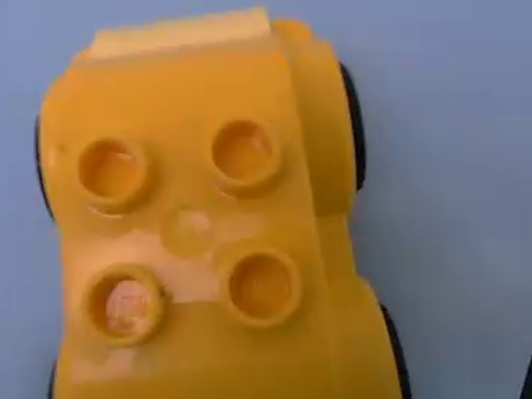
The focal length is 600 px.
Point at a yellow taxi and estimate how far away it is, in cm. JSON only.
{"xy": [190, 384], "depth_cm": 7.6}
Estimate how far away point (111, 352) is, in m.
0.077
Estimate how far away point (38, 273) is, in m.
0.134
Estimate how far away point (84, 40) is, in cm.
14.9
